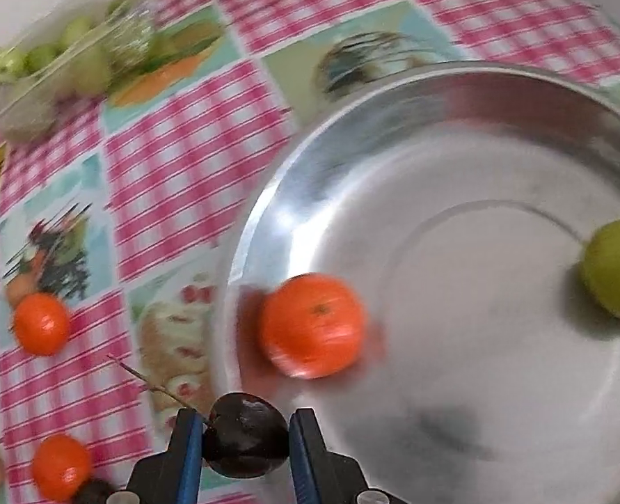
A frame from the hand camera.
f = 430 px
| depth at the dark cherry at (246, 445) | 10.8 centimetres |
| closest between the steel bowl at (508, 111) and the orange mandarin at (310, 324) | the orange mandarin |
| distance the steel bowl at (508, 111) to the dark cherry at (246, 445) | 18.9 centimetres |
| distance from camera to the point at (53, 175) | 28.5 centimetres |
